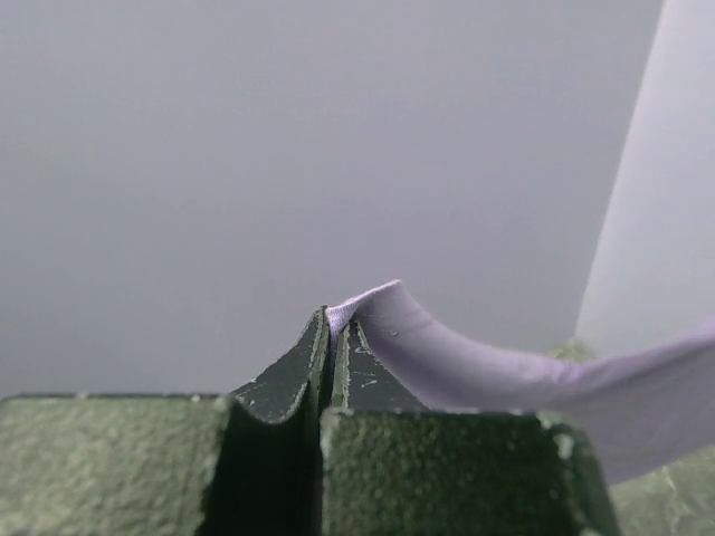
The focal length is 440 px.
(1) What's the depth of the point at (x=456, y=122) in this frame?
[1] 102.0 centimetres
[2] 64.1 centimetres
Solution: 2
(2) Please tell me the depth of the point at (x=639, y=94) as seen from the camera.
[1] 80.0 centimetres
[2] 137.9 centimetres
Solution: 1
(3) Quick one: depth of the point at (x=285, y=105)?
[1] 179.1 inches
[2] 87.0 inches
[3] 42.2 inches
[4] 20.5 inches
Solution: 4
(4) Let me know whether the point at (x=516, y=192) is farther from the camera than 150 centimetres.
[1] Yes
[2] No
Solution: 2
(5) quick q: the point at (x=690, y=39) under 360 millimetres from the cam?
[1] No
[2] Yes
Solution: 1
